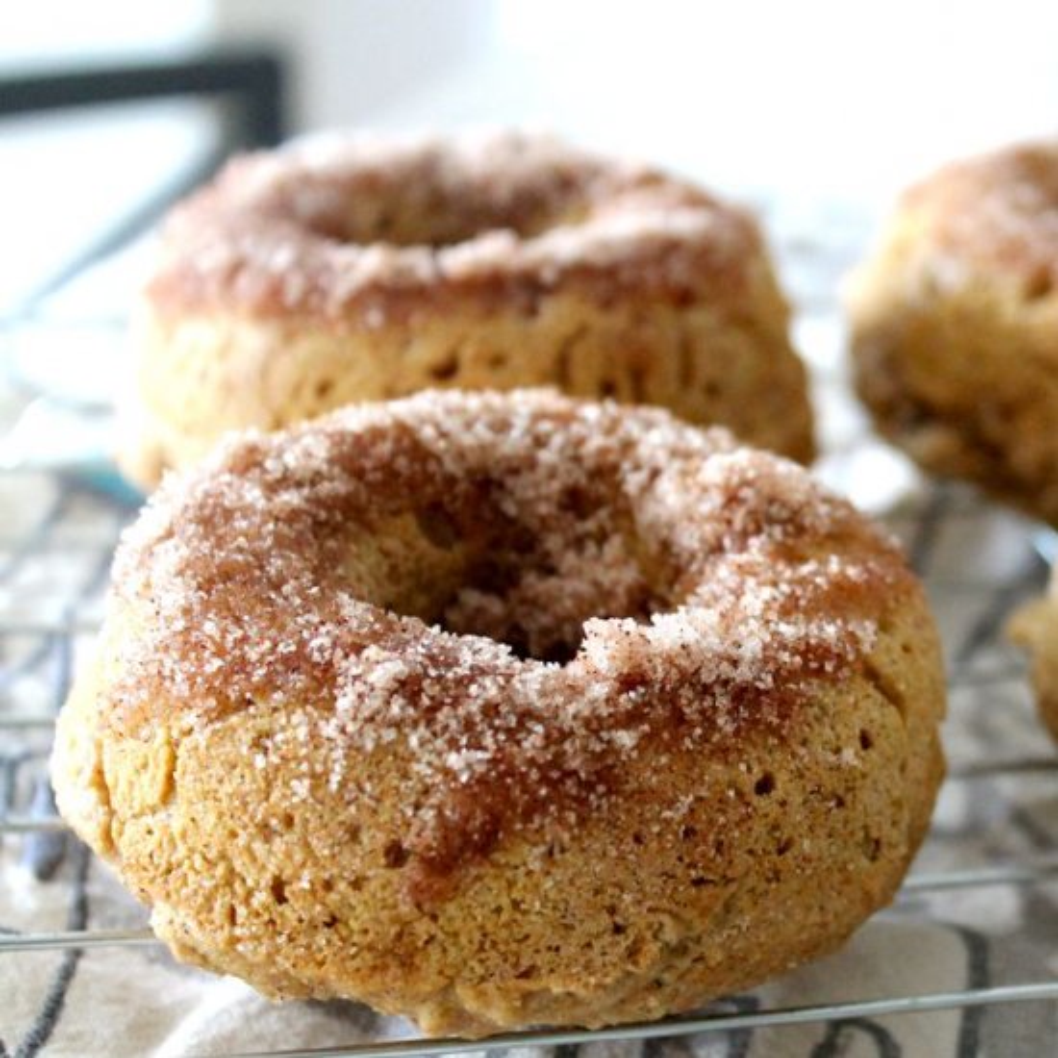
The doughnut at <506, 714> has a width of eight centimetres.
